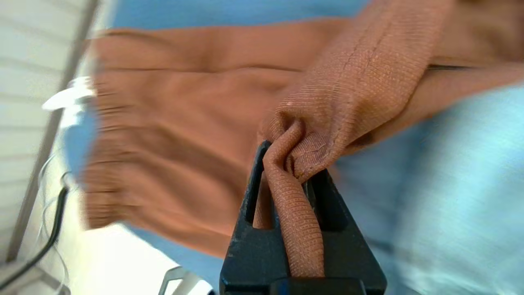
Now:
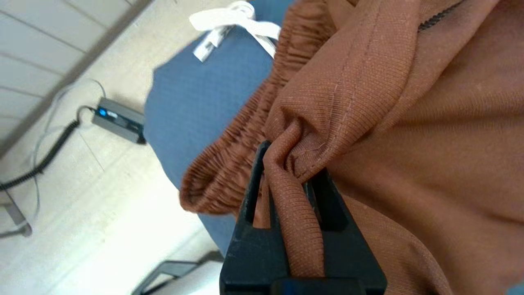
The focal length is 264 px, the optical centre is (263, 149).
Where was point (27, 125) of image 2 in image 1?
[28, 207]
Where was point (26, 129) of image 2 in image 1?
[29, 211]
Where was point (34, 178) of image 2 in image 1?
[53, 247]
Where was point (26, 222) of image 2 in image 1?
[62, 284]
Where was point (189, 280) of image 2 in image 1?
[191, 277]
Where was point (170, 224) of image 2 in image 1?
hidden
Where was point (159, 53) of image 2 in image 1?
hidden
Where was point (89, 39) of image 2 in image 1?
[43, 115]
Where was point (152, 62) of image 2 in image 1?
hidden
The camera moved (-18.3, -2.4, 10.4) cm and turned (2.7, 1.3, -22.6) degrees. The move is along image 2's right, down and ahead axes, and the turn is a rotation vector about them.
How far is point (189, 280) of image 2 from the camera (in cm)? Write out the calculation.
In image 1: (191, 277)
Lens distortion: small
Without the rotation = (191, 277) rotated by (-2.7, -1.3, 22.6) degrees = (135, 253)
Shift in x = 135 − 189 = -54 px
Pixels from centre = 135 − 263 = -128 px
Depth = (focal length × move right − pixels from centre × move ahead) / shift = (264 × (-18.3) − (-128) × 10.4) / (-54) = (-4831.2 − (-1331.2)) / (-54) = -3500 / (-54) = 64.8 cm
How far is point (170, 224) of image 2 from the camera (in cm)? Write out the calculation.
In image 1: hidden, so can't triangulate
Depth by eye ≈ 95.8 cm
